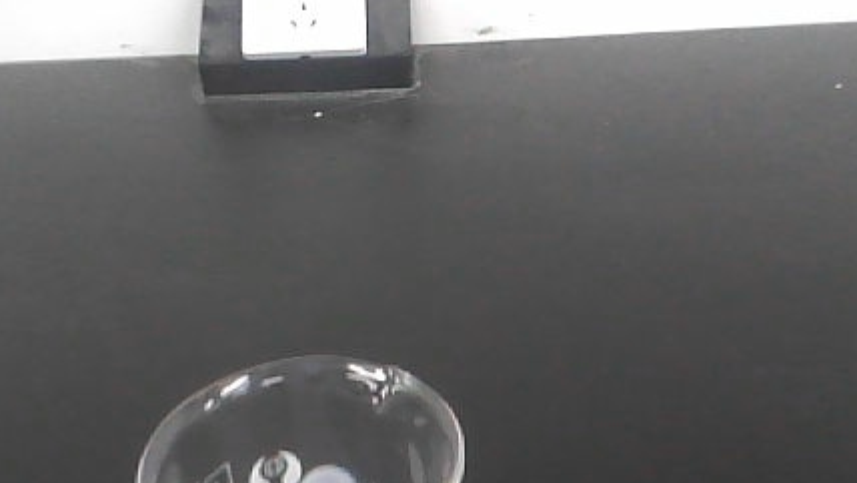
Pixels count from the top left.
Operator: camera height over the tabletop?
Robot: about 0.241 m
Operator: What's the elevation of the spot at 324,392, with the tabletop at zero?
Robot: about 0.085 m
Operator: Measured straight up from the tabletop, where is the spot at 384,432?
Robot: about 0.078 m
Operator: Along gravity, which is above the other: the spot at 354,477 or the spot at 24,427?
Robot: the spot at 354,477
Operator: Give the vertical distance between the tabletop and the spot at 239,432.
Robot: about 0.079 m
